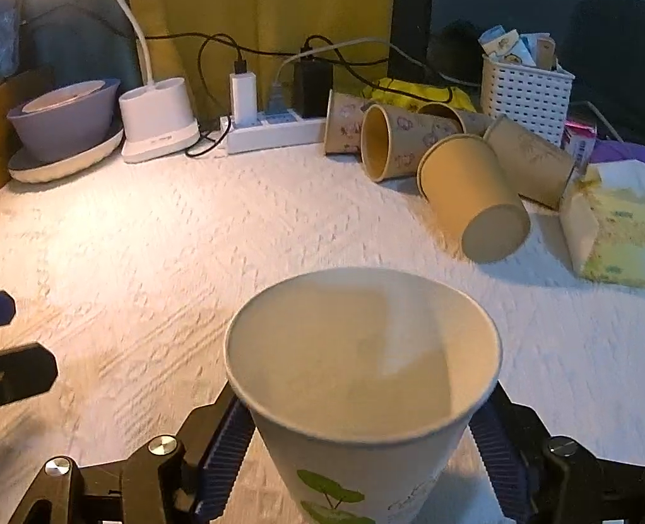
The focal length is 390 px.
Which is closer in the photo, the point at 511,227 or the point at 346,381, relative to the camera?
the point at 346,381

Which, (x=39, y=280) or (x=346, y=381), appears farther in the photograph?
(x=39, y=280)

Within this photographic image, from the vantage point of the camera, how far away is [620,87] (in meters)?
0.544

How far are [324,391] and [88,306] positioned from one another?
195 mm

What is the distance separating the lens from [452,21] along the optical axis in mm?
459

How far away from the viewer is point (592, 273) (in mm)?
224

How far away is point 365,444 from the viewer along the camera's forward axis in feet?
0.230

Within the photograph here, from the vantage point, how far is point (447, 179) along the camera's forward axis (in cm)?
25.8

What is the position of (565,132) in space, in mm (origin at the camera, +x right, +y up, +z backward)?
(282, 155, -374)

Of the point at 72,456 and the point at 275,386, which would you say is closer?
the point at 275,386

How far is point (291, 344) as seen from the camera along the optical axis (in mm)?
118

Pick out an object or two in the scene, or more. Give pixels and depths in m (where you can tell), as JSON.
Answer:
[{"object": "tissue pack", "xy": [639, 232], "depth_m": 0.199}, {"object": "white basket", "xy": [526, 91], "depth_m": 0.356}, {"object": "white paper cup", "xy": [360, 422]}]

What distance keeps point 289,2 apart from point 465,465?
1.578 feet

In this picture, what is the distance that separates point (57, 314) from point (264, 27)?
15.35 inches

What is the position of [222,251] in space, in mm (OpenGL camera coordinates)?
(-73, 8, -276)

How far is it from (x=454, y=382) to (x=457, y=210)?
0.538ft

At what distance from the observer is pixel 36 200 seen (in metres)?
0.353

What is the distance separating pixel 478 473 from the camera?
0.456 ft
